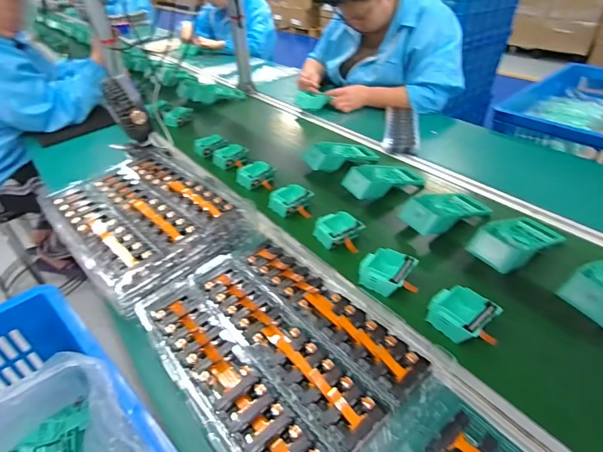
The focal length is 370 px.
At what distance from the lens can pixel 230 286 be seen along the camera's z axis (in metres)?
0.588

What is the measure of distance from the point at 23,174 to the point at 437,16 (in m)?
1.528

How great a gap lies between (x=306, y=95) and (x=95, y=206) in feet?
2.711

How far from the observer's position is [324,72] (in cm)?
141.9

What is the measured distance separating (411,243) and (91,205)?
647 millimetres

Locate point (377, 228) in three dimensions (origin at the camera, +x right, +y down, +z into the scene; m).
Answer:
(0.157, 0.006, 0.760)

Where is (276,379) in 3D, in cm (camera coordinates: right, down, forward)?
(-3.1, 19.3, 45.7)

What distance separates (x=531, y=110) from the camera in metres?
1.347

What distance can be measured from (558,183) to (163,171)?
1289 millimetres

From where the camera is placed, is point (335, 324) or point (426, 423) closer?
point (426, 423)

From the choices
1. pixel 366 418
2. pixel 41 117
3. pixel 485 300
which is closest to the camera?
pixel 366 418

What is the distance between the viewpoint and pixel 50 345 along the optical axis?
604 millimetres

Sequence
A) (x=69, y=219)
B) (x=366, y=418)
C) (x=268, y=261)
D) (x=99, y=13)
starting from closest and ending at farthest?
1. (x=366, y=418)
2. (x=268, y=261)
3. (x=69, y=219)
4. (x=99, y=13)

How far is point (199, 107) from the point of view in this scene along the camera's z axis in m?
1.429

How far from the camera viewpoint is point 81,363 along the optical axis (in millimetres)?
428

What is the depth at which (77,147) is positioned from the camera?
1.166 meters

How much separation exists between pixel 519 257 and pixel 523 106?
3.271ft

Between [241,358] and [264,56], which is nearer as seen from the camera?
[241,358]

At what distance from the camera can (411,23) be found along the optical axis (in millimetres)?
1182

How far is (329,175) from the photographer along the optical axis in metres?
0.945

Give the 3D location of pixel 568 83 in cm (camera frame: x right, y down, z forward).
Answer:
(119.2, -63.6, 163.0)

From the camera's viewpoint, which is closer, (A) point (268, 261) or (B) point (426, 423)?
(B) point (426, 423)

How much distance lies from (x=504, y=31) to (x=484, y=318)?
247.3 centimetres
